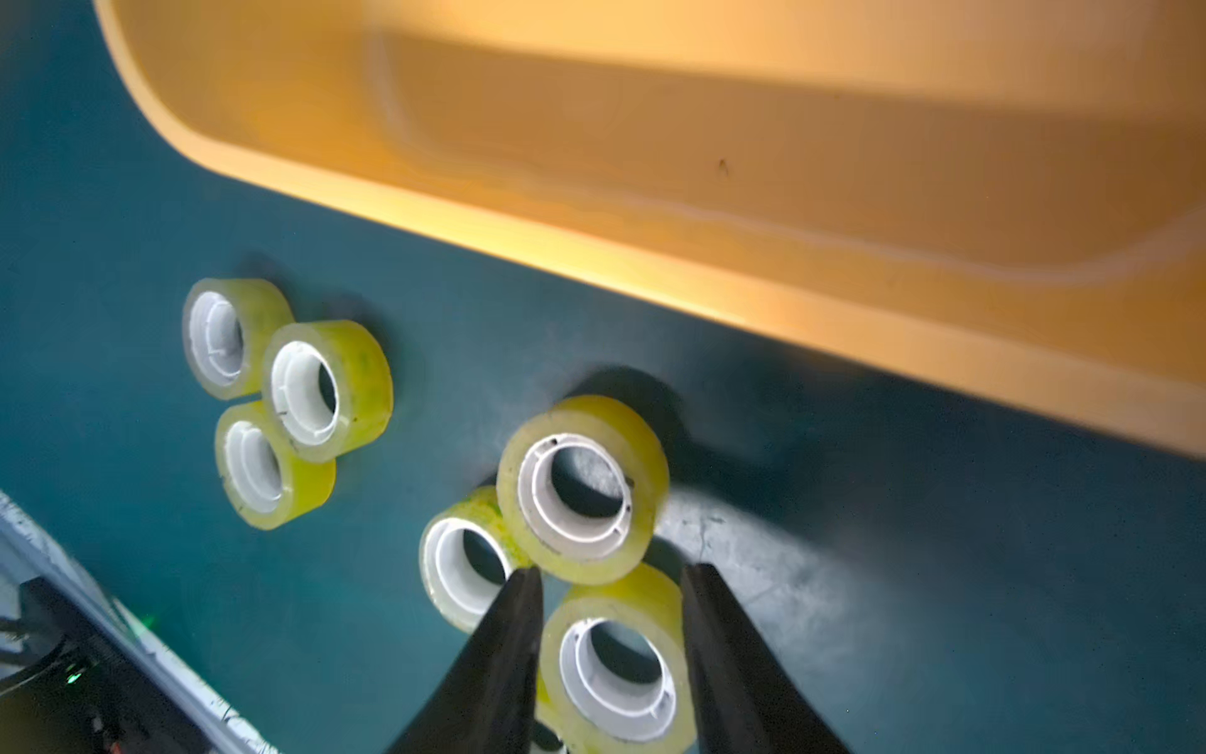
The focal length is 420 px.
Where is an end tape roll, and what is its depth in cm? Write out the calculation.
Pixel: (278, 485)
Edges: (216, 430), (311, 509)
Size in the image = √((311 - 216)² + (509 - 430)²) = 124 px
Real size ≈ 5.0 cm
Depth = focal length · real size / size in the image = 420 · 5.0 / 124 = 16.9 cm
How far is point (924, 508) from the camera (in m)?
0.105
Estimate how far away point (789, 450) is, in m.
0.114
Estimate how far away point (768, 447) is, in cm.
11.6
